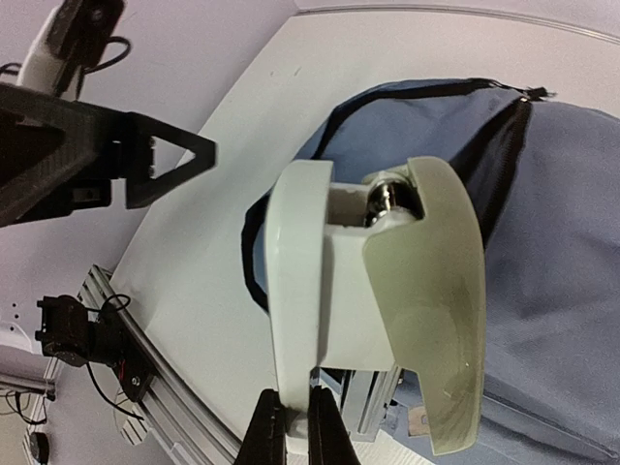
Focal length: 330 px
The distance from the camera to the smooth white-and-pale-green plastic stapler seen at (368,291) is 0.067 meters.
The camera is separated from the spot at (528,49) by 0.352 meters.
From the viewpoint of this photo, the spot at (348,296) is 0.068 meters away.
The camera sees the spot at (393,19) at a depth of 0.500 meters.
Between the spot at (466,265) and the spot at (437,44), the object deeper in the scene is the spot at (437,44).
